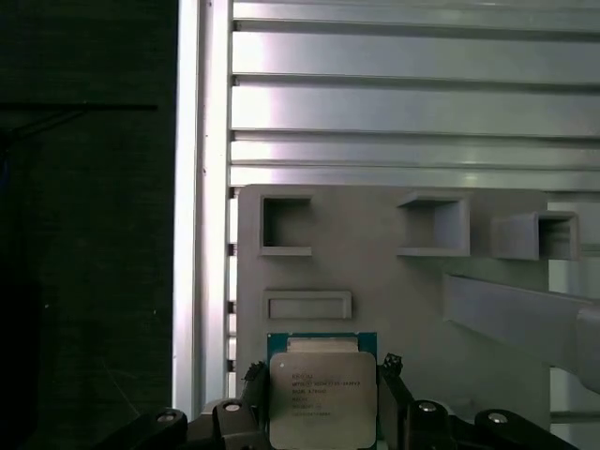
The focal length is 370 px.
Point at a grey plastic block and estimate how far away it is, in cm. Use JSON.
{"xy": [436, 215], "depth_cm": 25.2}
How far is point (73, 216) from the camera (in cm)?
107.8
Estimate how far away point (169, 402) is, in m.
1.058
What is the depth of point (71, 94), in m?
1.096
